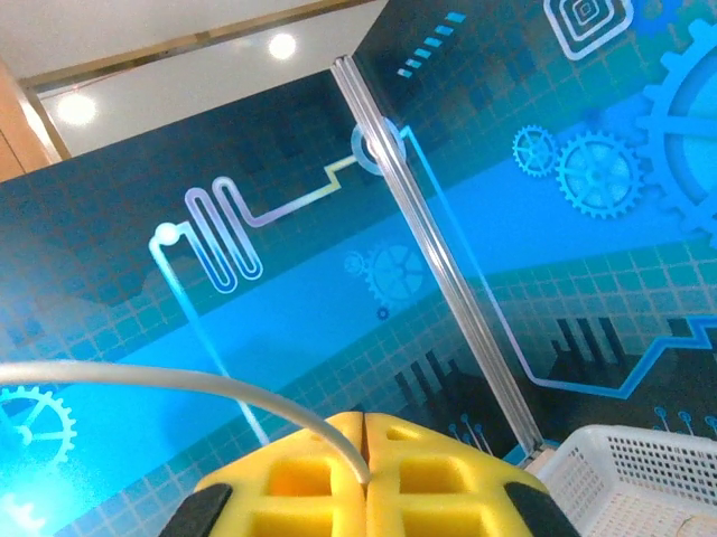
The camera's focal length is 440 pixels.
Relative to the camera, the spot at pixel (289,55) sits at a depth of 258.8 cm.
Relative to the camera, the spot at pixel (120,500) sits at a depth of 70.6 cm.
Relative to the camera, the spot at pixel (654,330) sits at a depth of 62.8 cm.
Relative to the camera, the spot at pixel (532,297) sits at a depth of 80.7 cm.
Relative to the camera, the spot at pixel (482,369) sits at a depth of 98.0 cm.
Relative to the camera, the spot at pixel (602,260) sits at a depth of 65.0 cm.
